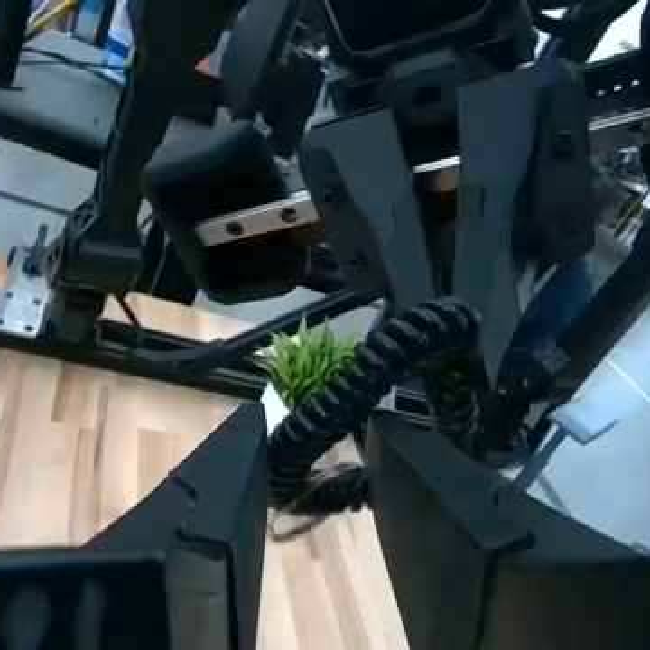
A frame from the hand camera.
(1) What's the depth of the black spring keychain @ 385,369 in this frame?
A: 0.10 m B: 0.05 m
Solution: A: 0.10 m
(2) Tell me which way, left or right, the TCP should go for the black spring keychain @ 385,369.
A: right B: left
Solution: A: right
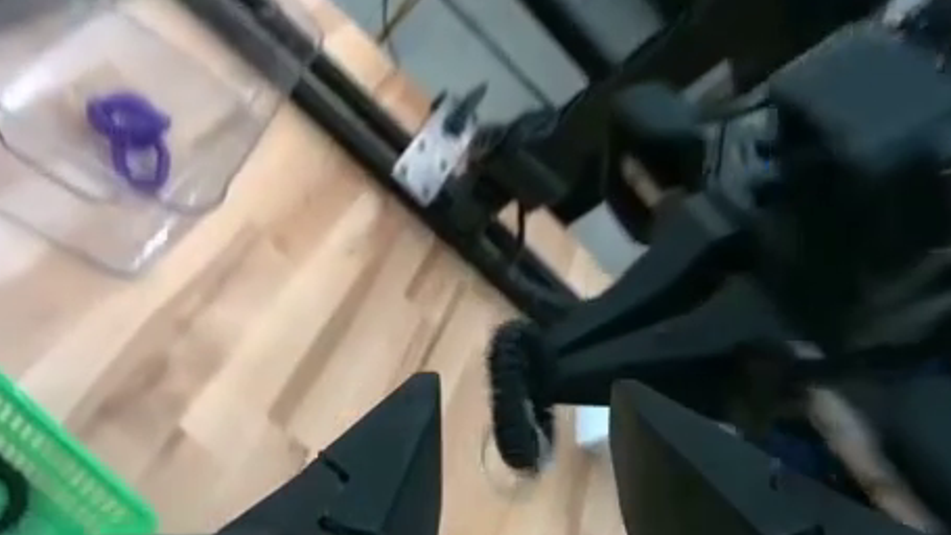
(3) What's the depth of the black keychain in this frame?
A: 0.90 m B: 0.41 m C: 1.96 m D: 0.19 m
Solution: D: 0.19 m
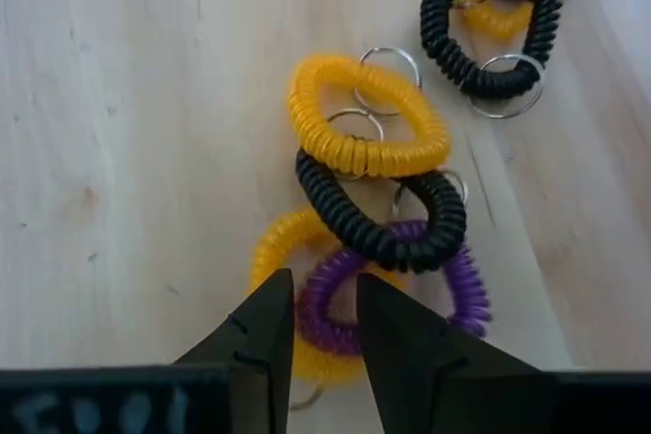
(4) What's the depth of the purple spring keychain @ 435,283 in this frame?
A: 0.05 m B: 0.04 m C: 0.08 m D: 0.13 m
Solution: D: 0.13 m
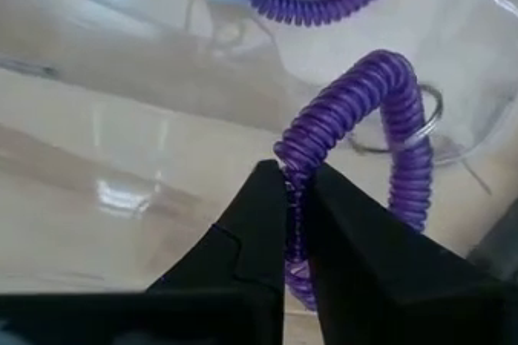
(5) What's the depth of the purple spring keychain @ 357,114 in this frame?
A: 0.17 m B: 0.11 m C: 0.07 m D: 0.26 m
Solution: B: 0.11 m
